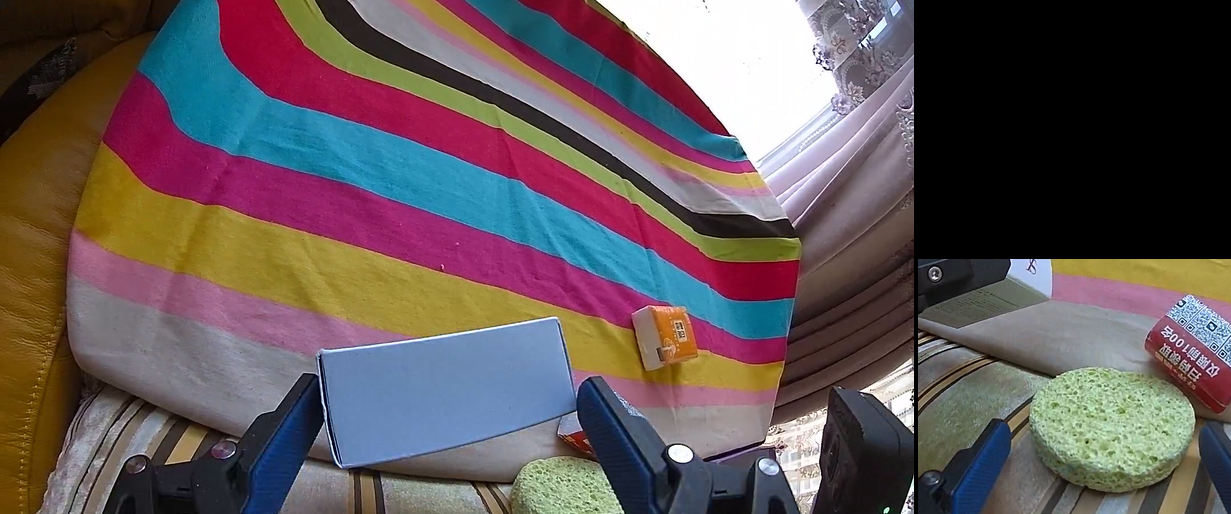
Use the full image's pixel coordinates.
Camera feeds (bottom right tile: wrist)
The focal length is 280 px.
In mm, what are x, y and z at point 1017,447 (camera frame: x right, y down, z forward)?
(-27, 29, 127)

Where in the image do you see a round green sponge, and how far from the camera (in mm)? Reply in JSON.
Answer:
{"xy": [1111, 426], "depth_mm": 112}

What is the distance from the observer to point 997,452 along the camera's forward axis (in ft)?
0.34

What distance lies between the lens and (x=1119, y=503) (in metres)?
0.10

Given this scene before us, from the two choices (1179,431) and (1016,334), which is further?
(1016,334)

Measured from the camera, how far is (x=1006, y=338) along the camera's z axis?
7.81 inches

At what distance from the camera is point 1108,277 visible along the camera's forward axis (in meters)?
0.18

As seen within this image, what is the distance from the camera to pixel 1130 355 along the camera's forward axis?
16.8 centimetres

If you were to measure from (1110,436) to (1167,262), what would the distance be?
13.3 centimetres

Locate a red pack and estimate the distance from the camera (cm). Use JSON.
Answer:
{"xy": [1203, 354], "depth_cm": 12.5}

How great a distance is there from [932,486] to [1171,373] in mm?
123

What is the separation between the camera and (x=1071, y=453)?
102mm

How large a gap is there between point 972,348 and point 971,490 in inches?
6.19

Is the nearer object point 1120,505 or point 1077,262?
point 1120,505

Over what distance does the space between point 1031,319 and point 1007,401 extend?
0.230 feet

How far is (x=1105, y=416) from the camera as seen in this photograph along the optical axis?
0.382 ft

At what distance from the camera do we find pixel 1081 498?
0.11 m

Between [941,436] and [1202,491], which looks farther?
[941,436]

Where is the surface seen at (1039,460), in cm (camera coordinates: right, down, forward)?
(-1.6, 3.4, 12.1)
